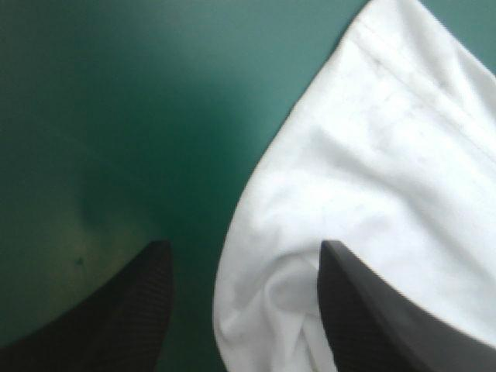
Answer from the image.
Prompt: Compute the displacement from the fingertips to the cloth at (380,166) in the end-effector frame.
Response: right: 48 mm, up: 23 mm and forward: 30 mm

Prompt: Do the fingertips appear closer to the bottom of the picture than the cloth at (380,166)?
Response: yes

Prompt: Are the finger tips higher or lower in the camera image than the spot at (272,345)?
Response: higher

